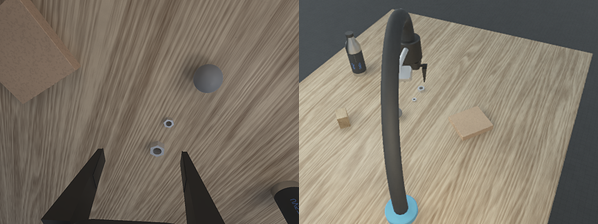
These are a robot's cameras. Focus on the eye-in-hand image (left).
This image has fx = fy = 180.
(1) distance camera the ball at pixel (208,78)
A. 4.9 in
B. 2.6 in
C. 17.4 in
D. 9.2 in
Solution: D.
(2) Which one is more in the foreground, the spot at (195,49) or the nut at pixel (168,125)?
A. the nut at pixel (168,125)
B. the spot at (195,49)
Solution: B.
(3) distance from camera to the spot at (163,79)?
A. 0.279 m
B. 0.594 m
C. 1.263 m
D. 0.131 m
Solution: A.
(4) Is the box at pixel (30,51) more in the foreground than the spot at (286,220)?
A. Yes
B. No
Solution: A.
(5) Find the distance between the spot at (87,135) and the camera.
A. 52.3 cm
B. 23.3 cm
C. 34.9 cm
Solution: C.
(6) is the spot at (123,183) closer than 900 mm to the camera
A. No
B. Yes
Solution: B.
